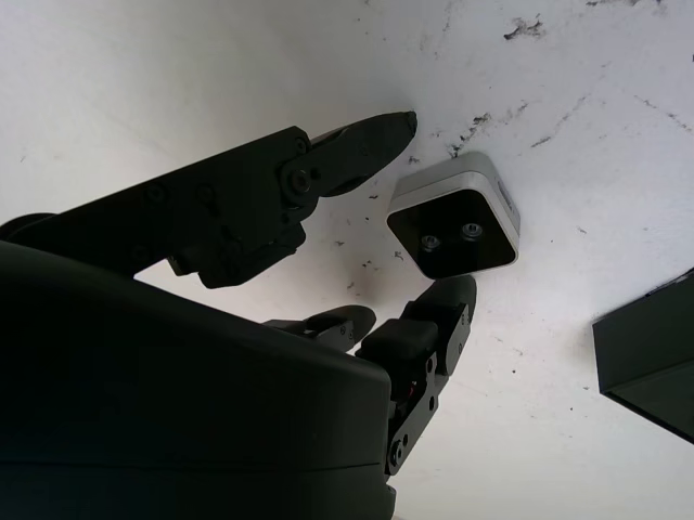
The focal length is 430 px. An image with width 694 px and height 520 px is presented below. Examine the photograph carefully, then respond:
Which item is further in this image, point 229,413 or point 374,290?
point 374,290

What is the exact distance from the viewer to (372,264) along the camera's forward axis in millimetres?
231

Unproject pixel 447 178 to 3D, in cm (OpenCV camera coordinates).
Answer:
(3.5, -3.1, 16.3)

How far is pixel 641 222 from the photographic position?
162 millimetres

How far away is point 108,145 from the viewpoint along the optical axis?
0.22 meters

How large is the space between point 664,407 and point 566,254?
0.246 ft

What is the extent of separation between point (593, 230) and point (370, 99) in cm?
10.3

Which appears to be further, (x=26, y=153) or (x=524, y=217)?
(x=26, y=153)

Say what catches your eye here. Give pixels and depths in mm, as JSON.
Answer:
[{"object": "box", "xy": [651, 359], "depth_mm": 164}]

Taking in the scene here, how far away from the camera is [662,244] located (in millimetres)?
166

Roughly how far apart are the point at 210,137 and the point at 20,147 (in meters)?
0.13

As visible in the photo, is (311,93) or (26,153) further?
(26,153)

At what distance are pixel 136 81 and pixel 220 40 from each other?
0.170 feet

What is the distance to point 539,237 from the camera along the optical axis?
18.0cm

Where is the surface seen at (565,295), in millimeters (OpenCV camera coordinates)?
(98, 16, 199)

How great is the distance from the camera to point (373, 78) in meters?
0.16

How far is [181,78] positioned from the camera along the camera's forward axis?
0.588 feet

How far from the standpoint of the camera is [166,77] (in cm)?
18.1
